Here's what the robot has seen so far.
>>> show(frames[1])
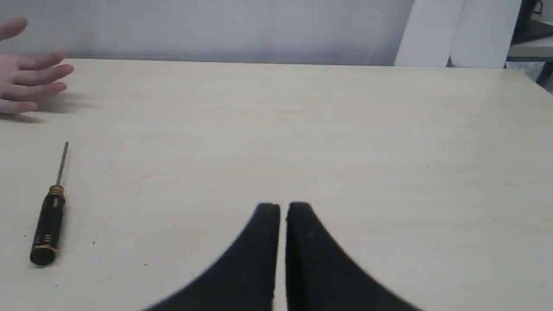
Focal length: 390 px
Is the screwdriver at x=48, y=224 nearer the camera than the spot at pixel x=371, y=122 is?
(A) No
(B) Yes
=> B
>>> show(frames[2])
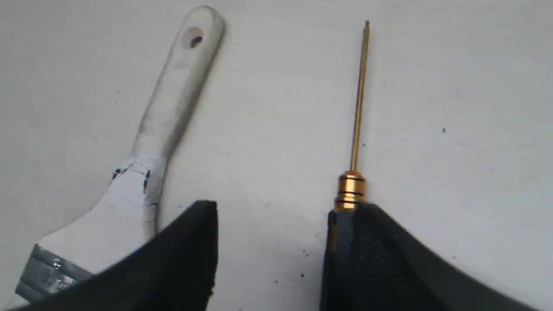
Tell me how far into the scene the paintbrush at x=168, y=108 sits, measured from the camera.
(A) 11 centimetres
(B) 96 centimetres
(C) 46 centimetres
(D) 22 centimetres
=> D
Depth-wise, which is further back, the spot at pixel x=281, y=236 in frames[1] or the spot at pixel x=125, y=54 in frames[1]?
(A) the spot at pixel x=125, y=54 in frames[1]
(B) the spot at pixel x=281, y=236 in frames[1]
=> A
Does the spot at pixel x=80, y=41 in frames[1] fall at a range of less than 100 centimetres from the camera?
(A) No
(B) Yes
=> B
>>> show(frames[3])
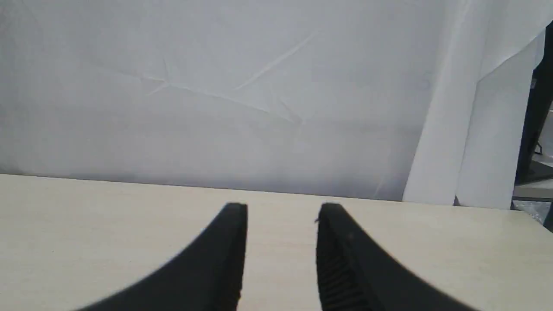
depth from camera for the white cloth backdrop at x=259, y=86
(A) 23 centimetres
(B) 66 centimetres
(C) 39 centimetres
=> B
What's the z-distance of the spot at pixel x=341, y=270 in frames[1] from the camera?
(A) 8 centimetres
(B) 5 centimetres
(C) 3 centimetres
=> A
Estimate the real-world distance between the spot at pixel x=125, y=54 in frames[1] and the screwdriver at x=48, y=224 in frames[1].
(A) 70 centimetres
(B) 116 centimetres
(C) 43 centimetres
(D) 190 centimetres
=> C
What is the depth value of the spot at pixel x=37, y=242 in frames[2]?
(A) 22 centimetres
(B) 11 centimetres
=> A
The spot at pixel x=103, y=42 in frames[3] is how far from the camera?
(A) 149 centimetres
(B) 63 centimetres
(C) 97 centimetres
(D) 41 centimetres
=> B
